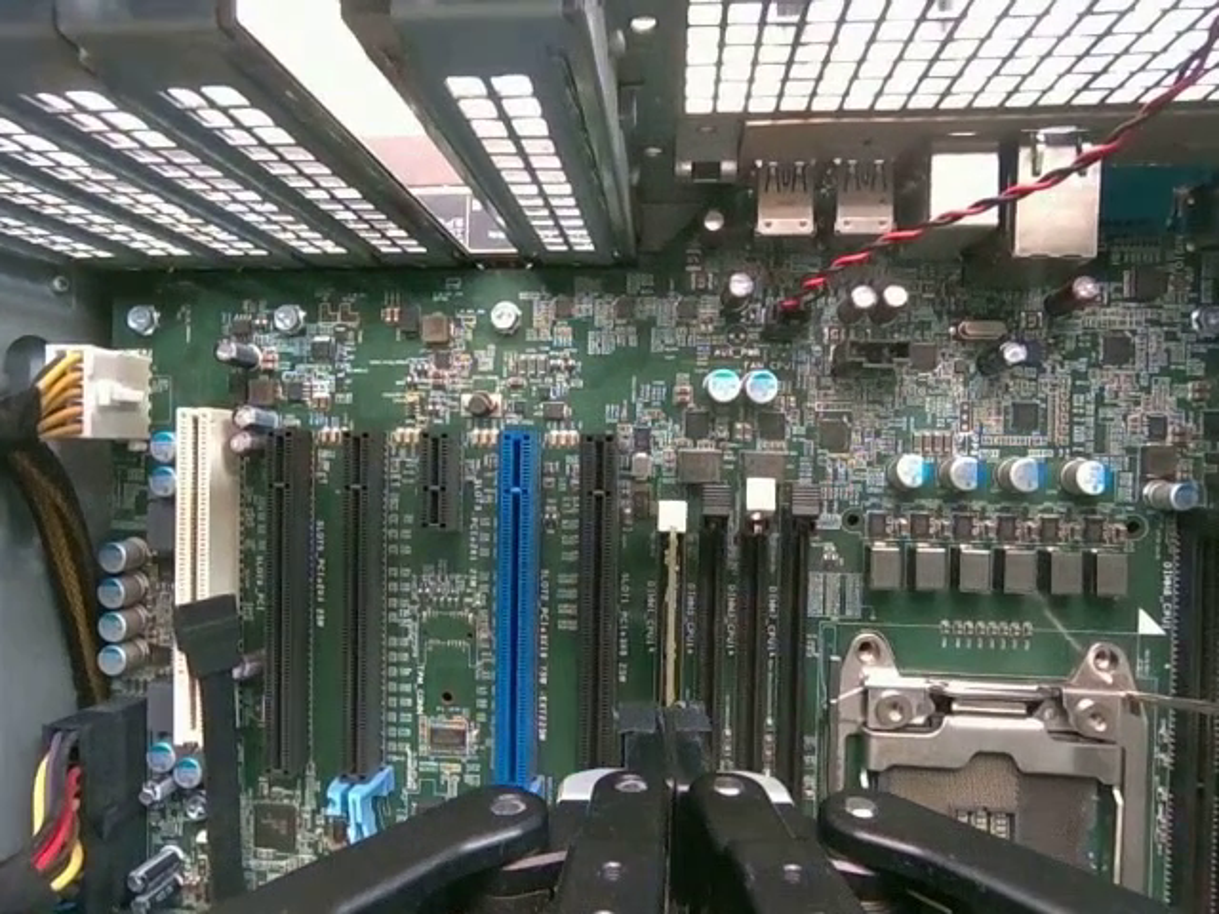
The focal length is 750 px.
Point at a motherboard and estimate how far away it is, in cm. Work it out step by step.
Pixel: (522, 505)
Endpoints: (120, 577), (1179, 564)
Size in the image = √((1179 - 120)² + (577 - 564)²) = 1059 px
Physical size ≈ 27.0 cm
Depth = focal length · physical size / size in the image = 750 · 27.0 / 1059 = 19.1 cm
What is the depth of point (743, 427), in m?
0.188
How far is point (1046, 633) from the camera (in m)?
0.182
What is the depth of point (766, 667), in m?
0.187
